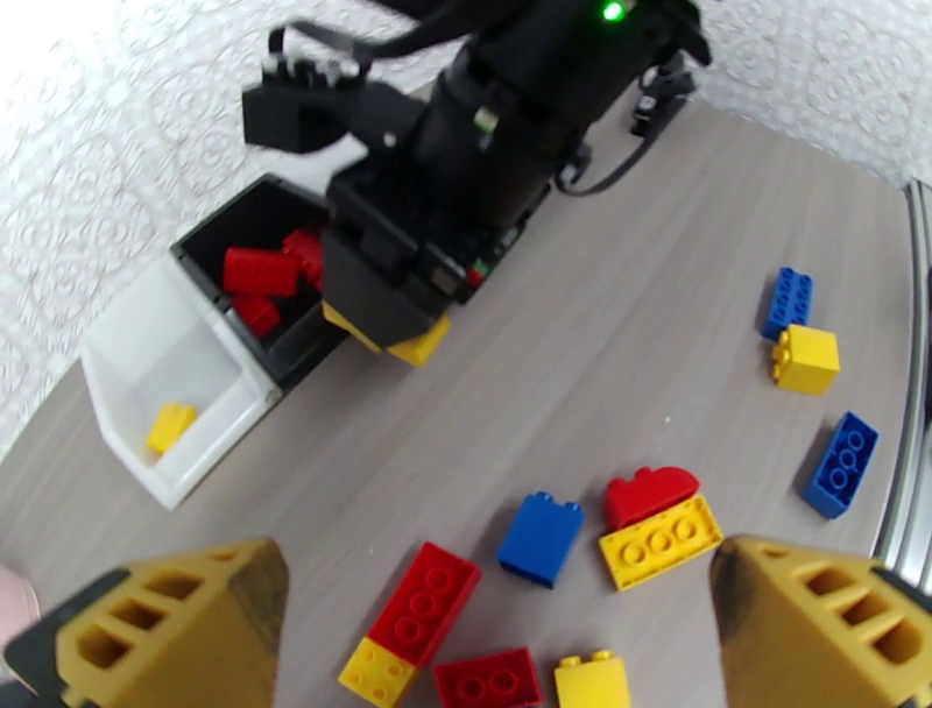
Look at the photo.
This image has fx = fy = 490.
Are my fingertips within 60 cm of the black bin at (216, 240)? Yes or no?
Yes

